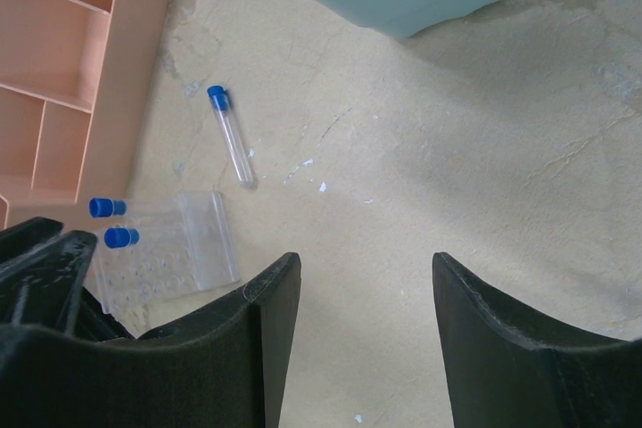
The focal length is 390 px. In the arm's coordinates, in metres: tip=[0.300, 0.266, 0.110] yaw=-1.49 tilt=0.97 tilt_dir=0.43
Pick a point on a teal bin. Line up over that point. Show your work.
Teal bin: at (398, 18)
Spot straight below the gripper: (440, 243)
Offset right in the image ≈ -0.010 m
Offset up in the image ≈ 0.122 m
Image right, in the arm's axes = (cos(yaw), sin(yaw)) = (cos(-1.49), sin(-1.49)) = (0.081, -0.997)
Image up, in the arm's axes = (-sin(yaw), cos(yaw)) = (0.997, 0.081)
Move = offset right · image right + offset up · image up = -0.010 · (0.081, -0.997) + 0.122 · (0.997, 0.081) = (0.121, 0.020) m
New position = tip + move = (0.300, 0.266) + (0.121, 0.020) = (0.421, 0.286) m
Distance to move = √(0.121² + 0.020²) = 0.123 m
Lined up already (within 0.02 m)? 0.123 ≥ 0.02, so no
